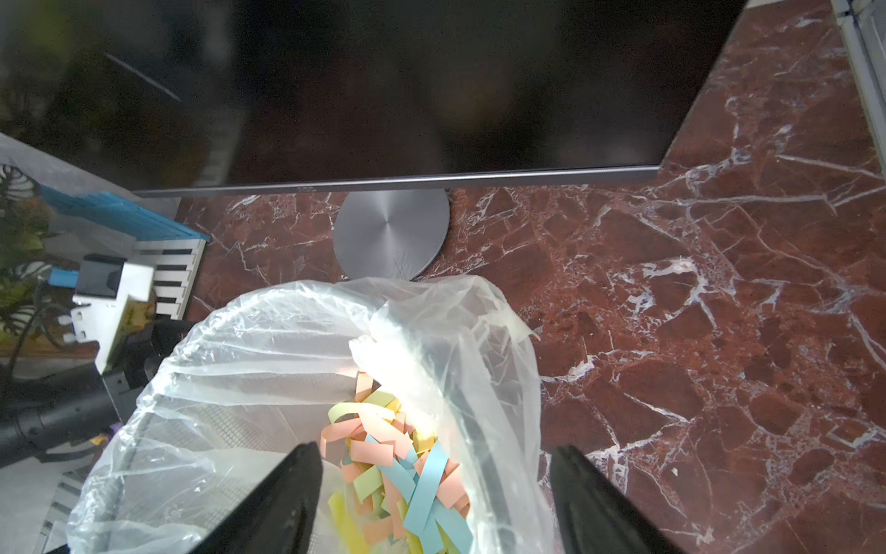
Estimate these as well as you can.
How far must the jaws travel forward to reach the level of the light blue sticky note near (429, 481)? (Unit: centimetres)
12.1
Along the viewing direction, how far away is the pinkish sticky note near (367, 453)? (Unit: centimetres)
32.8
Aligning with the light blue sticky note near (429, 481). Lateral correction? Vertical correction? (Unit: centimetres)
0.5 to the left and 20.4 down
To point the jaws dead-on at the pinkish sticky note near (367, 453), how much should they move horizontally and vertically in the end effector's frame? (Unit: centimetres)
7.1 to the left and 21.2 down
